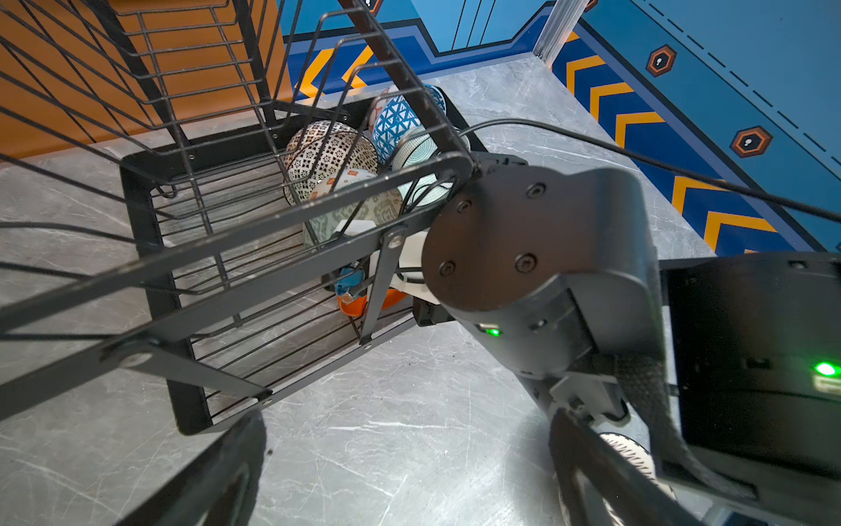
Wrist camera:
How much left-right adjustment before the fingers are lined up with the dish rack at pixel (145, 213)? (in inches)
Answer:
left: 11.1
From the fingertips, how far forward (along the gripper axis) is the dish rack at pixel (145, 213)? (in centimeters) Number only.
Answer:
24.8
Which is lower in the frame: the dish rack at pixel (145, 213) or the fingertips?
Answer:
the fingertips
